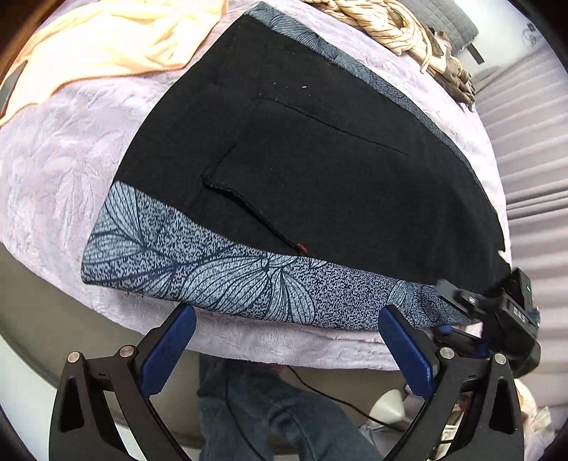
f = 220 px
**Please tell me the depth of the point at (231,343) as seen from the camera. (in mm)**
144 mm

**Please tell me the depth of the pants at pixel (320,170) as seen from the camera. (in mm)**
177 mm

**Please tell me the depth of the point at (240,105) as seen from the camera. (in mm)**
158 mm

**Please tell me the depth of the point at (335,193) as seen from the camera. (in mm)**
177 mm

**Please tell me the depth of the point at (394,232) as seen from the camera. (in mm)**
196 mm

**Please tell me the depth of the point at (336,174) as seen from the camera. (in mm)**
182 mm

